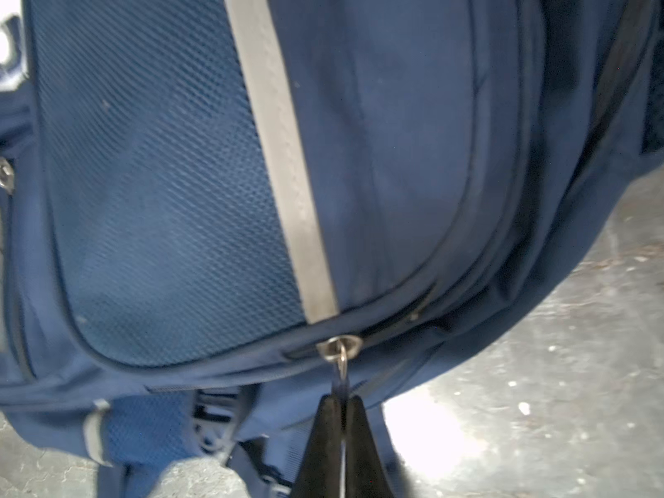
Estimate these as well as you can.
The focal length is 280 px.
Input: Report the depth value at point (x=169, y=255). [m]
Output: 0.093 m
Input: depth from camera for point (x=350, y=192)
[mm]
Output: 76 mm
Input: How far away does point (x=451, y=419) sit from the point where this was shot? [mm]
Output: 177 mm
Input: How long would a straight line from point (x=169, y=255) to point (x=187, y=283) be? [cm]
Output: 1.0 cm
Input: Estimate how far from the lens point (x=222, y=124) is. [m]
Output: 0.078 m
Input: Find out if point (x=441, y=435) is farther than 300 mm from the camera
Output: no
